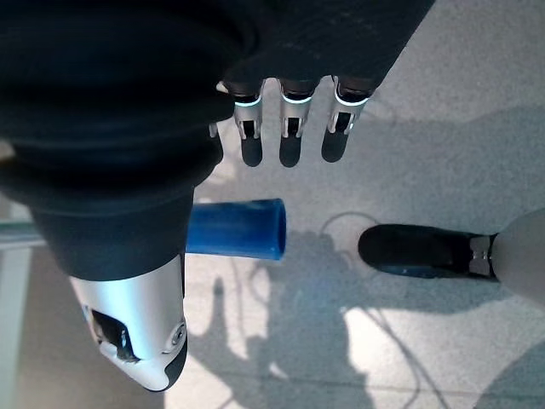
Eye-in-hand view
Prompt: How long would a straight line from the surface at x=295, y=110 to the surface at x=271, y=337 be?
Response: My estimate is 37.3 centimeters.

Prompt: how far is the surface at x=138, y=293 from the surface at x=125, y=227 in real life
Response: My estimate is 3.7 centimeters.

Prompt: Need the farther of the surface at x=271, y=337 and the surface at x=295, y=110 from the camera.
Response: The surface at x=271, y=337 is further away.

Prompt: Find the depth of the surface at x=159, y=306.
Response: 11.0 centimeters, roughly.

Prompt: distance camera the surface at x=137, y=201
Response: Roughly 6.2 centimeters from the viewpoint.

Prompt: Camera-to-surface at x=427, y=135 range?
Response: It's roughly 42.1 centimeters from the lens.

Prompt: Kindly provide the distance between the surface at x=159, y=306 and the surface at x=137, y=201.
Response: Roughly 6.4 centimeters.

